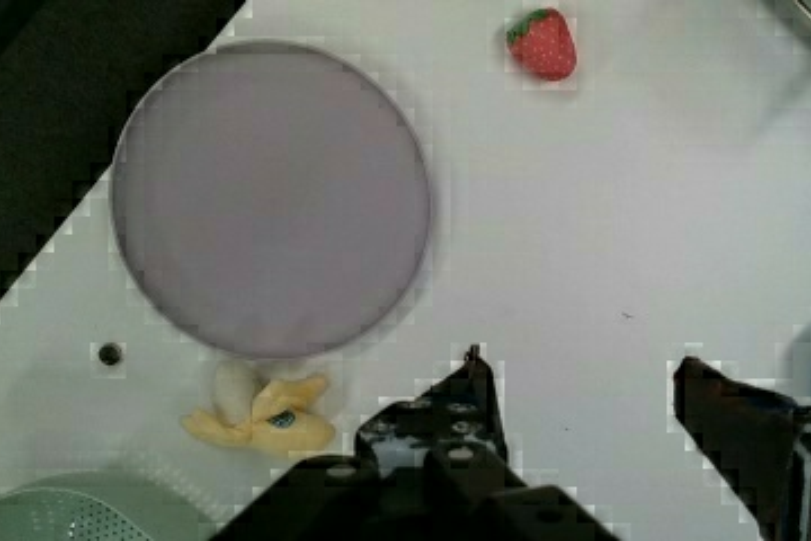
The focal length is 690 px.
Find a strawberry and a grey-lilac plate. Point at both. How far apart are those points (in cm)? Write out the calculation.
Strawberry: at (541, 41), depth ≈ 49.6 cm
Grey-lilac plate: at (271, 199), depth ≈ 49.0 cm
Offset across the image ≈ 22.2 cm
Depth offset = 49.6 - 49.0 = 0.6 cm
Straight-line distance = √(offset across the image² + depth offset²) = √(22.2² + 0.6²) = 22.2 cm
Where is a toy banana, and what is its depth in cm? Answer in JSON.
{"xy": [260, 411], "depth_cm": 49.5}
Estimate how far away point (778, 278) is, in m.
0.527
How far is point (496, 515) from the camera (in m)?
0.085
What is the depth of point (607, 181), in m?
0.519
